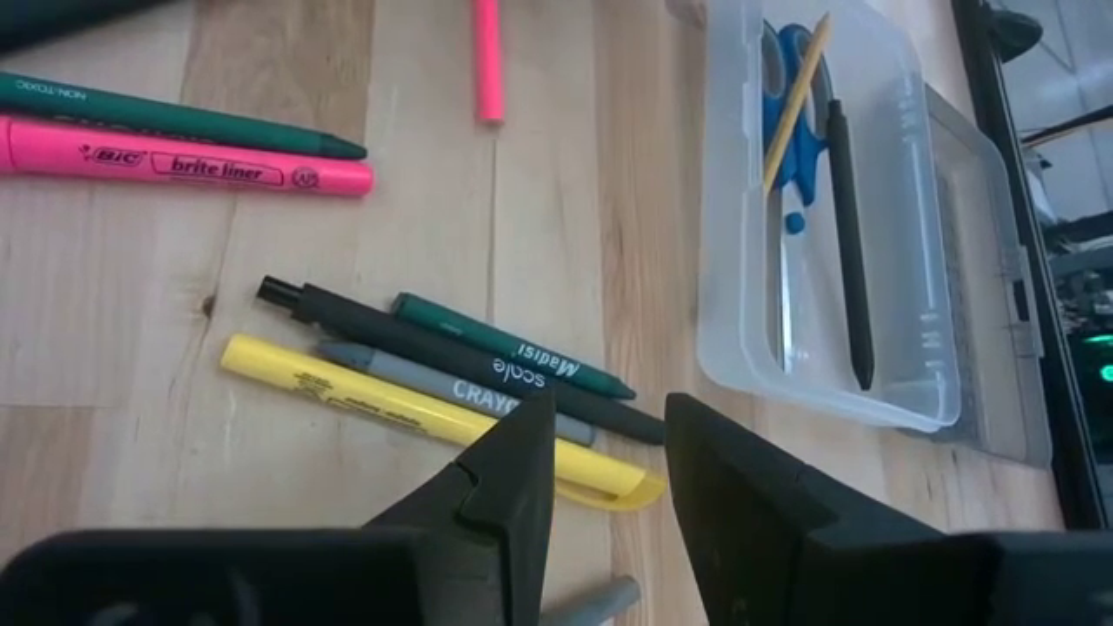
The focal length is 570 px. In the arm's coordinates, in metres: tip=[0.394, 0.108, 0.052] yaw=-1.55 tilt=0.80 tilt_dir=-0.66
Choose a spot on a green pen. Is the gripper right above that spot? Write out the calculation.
Green pen: pixel (174, 119)
Going straight down, the gripper lands at: (467, 426)
Offset right in the image ≈ -0.082 m
Offset up in the image ≈ 0.070 m
Image right, in the arm's axes = (cos(yaw), sin(yaw)) = (cos(-1.55), sin(-1.55)) = (0.021, -1.000)
Image up, in the arm's axes = (-sin(yaw), cos(yaw)) = (1.000, 0.021)
Move = offset right × image right + offset up × image up = -0.082 × (0.021, -1.000) + 0.070 × (1.000, 0.021) = (0.068, 0.083) m
Goal = tip + move = (0.394, 0.108) + (0.068, 0.083) = (0.462, 0.191) m
Distance to move = √(0.068² + 0.083²) = 0.107 m
Lined up (within 0.02 m)? 0.107 ≥ 0.02, so no
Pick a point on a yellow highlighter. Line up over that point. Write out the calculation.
Yellow highlighter: pixel (400, 412)
Going straight down, the gripper lands at: (467, 426)
Offset right in the image ≈ -0.022 m
Offset up in the image ≈ 0.002 m
Image right, in the arm's axes = (cos(yaw), sin(yaw)) = (cos(-1.55), sin(-1.55)) = (0.021, -1.000)
Image up, in the arm's axes = (-sin(yaw), cos(yaw)) = (1.000, 0.021)
Move = offset right × image right + offset up × image up = -0.022 × (0.021, -1.000) + 0.002 × (1.000, 0.021) = (0.002, 0.022) m
Goal = tip + move = (0.394, 0.108) + (0.002, 0.022) = (0.396, 0.130) m
Distance to move = √(0.002² + 0.022²) = 0.022 m
Lined up before moving (within 0.02 m)? 0.022 ≥ 0.02, so no
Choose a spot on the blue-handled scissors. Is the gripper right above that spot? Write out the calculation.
Blue-handled scissors: pixel (800, 133)
Going straight down, the gripper lands at: (467, 426)
Offset right in the image ≈ 0.163 m
Offset up in the image ≈ 0.143 m
Image right, in the arm's axes = (cos(yaw), sin(yaw)) = (cos(-1.55), sin(-1.55)) = (0.021, -1.000)
Image up, in the arm's axes = (-sin(yaw), cos(yaw)) = (1.000, 0.021)
Move = offset right × image right + offset up × image up = 0.163 × (0.021, -1.000) + 0.143 × (1.000, 0.021) = (0.146, -0.160) m
Goal = tip + move = (0.394, 0.108) + (0.146, -0.160) = (0.540, -0.052) m
Distance to move = √(0.146² + (-0.160)²) = 0.217 m
Lined up (within 0.02 m)? 0.217 ≥ 0.02, so no
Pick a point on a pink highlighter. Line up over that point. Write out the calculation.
Pink highlighter: pixel (183, 166)
Going straight down, the gripper lands at: (467, 426)
Offset right in the image ≈ -0.079 m
Offset up in the image ≈ 0.058 m
Image right, in the arm's axes = (cos(yaw), sin(yaw)) = (cos(-1.55), sin(-1.55)) = (0.021, -1.000)
Image up, in the arm's axes = (-sin(yaw), cos(yaw)) = (1.000, 0.021)
Move = offset right × image right + offset up × image up = -0.079 × (0.021, -1.000) + 0.058 × (1.000, 0.021) = (0.056, 0.080) m
Goal = tip + move = (0.394, 0.108) + (0.056, 0.080) = (0.450, 0.188) m
Distance to move = √(0.056² + 0.080²) = 0.098 m
Lined up before moving (within 0.02 m)? 0.098 ≥ 0.02, so no
